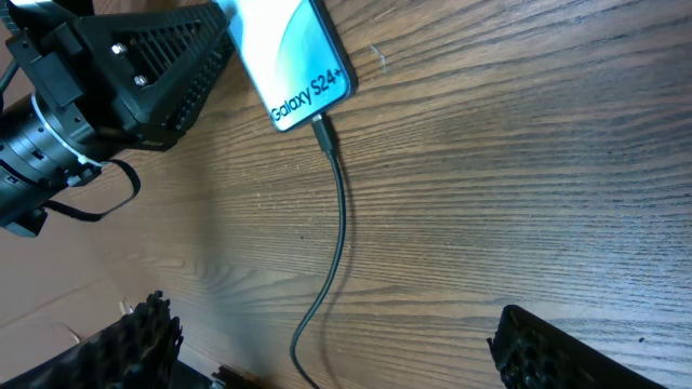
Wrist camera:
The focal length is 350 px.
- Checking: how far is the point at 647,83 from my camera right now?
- 12.5 centimeters
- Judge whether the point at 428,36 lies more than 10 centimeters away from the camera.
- Yes
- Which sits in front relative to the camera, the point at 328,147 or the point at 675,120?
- The point at 675,120
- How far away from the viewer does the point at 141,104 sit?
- 20.0 centimeters
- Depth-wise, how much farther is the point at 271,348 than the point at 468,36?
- 26.0 centimeters
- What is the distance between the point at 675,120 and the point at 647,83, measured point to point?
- 1.6 centimeters
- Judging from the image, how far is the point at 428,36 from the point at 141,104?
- 16.2 centimeters
